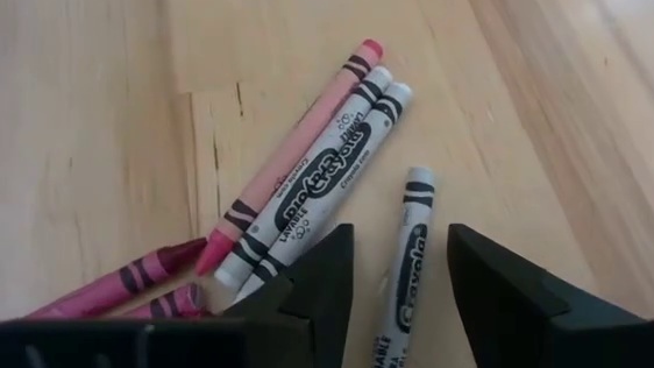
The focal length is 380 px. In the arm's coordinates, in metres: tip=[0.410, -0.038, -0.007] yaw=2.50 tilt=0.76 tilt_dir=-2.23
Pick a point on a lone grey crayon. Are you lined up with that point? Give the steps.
Lone grey crayon: at (410, 252)
Going straight down, the gripper lands at: (406, 237)
Error right in the image ≈ 0.001 m
Error up in the image ≈ -0.005 m
Image right, in the arm's axes = (cos(yaw), sin(yaw)) = (cos(2.50), sin(2.50)) = (-0.801, 0.598)
Image up, in the arm's axes = (-sin(yaw), cos(yaw)) = (-0.598, -0.801)
Move = error right * image right + error up * image up = 0.001 * (-0.801, 0.598) + (-0.005) * (-0.598, -0.801) = (0.002, 0.005) m
Goal = tip + move = (0.410, -0.038) + (0.002, 0.005) = (0.412, -0.033) m
Distance to move = sqrt(0.002^2 + 0.005^2) = 0.005 m
Lined up (within 0.02 m)? 0.005 < 0.02, so yes
